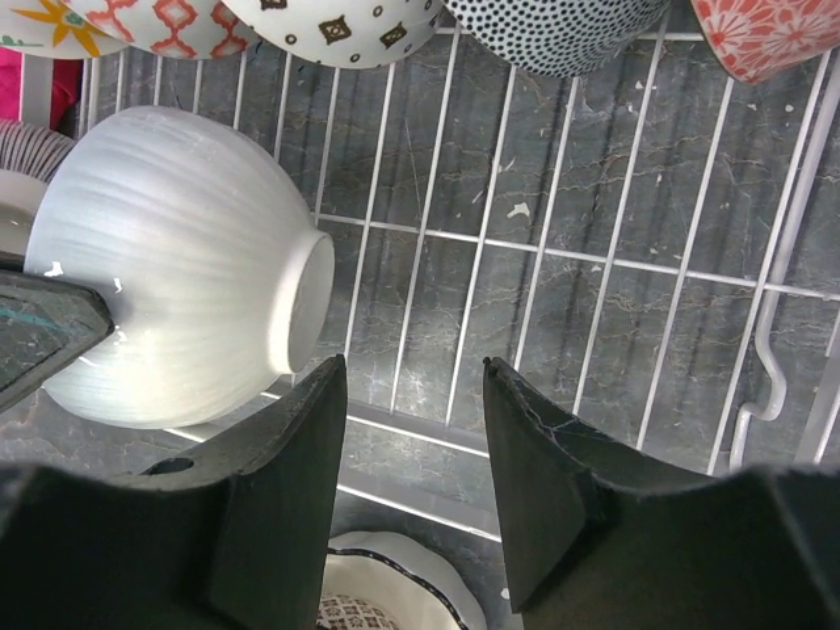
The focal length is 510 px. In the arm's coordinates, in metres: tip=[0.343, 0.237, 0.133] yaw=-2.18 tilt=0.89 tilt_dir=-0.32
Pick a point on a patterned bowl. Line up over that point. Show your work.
Patterned bowl: pixel (179, 29)
Going straight down, the gripper lands at: (492, 338)
Gap right in the picture ≈ -0.109 m
Gap up in the picture ≈ 0.129 m
Picture right, in the arm's axes = (cos(yaw), sin(yaw)) = (cos(-2.18), sin(-2.18)) = (-0.572, -0.820)
Picture up, in the arm's axes = (-sin(yaw), cos(yaw)) = (0.820, -0.572)
Move = gap right × picture right + gap up × picture up = -0.109 × (-0.572, -0.820) + 0.129 × (0.820, -0.572) = (0.168, 0.016) m
Goal = tip + move = (0.343, 0.237) + (0.168, 0.016) = (0.511, 0.253) m
Distance to move = √(0.168² + 0.016²) = 0.169 m
Lined up already (within 0.02 m)? 0.169 ≥ 0.02, so no
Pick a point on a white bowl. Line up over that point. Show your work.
White bowl: pixel (167, 215)
Going straight down, the gripper lands at: (492, 338)
Gap right in the picture ≈ -0.064 m
Gap up in the picture ≈ 0.045 m
Picture right, in the arm's axes = (cos(yaw), sin(yaw)) = (cos(-2.18), sin(-2.18)) = (-0.572, -0.820)
Picture up, in the arm's axes = (-sin(yaw), cos(yaw)) = (0.820, -0.572)
Move = gap right × picture right + gap up × picture up = -0.064 × (-0.572, -0.820) + 0.045 × (0.820, -0.572) = (0.074, 0.027) m
Goal = tip + move = (0.343, 0.237) + (0.074, 0.027) = (0.417, 0.264) m
Distance to move = √(0.074² + 0.027²) = 0.079 m
Lined up already (within 0.02 m)? 0.079 ≥ 0.02, so no
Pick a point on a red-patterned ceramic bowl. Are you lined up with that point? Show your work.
Red-patterned ceramic bowl: pixel (759, 38)
Going straight down, the gripper lands at: (492, 338)
Gap right in the picture ≈ 0.088 m
Gap up in the picture ≈ 0.088 m
Picture right, in the arm's axes = (cos(yaw), sin(yaw)) = (cos(-2.18), sin(-2.18)) = (-0.572, -0.820)
Picture up, in the arm's axes = (-sin(yaw), cos(yaw)) = (0.820, -0.572)
Move = gap right × picture right + gap up × picture up = 0.088 × (-0.572, -0.820) + 0.088 × (0.820, -0.572) = (0.022, -0.122) m
Goal = tip + move = (0.343, 0.237) + (0.022, -0.122) = (0.365, 0.115) m
Distance to move = √(0.022² + (-0.122)²) = 0.124 m
Lined up (within 0.02 m)? 0.124 ≥ 0.02, so no
